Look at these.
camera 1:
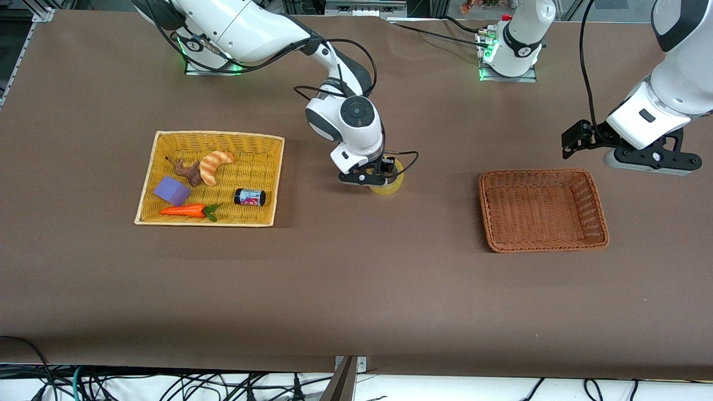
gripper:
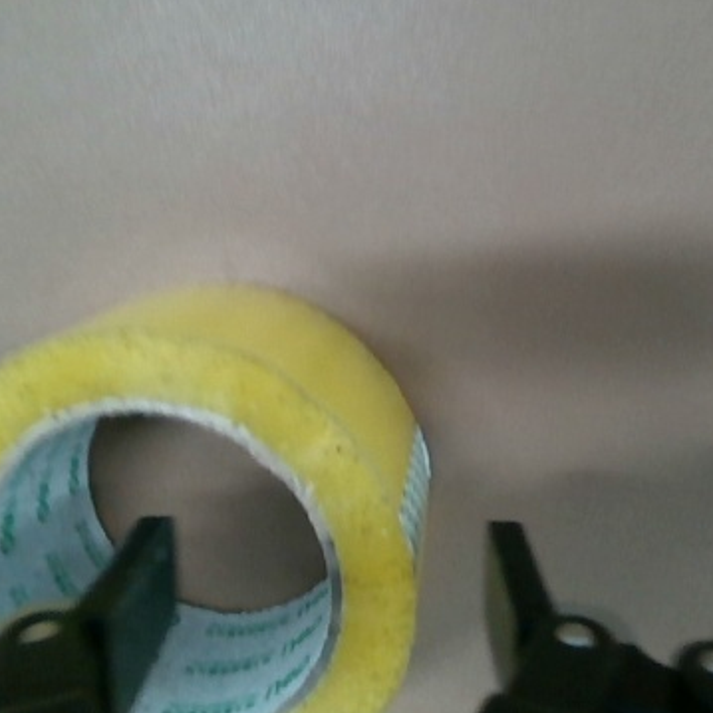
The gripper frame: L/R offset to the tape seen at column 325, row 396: 0.1 cm left.
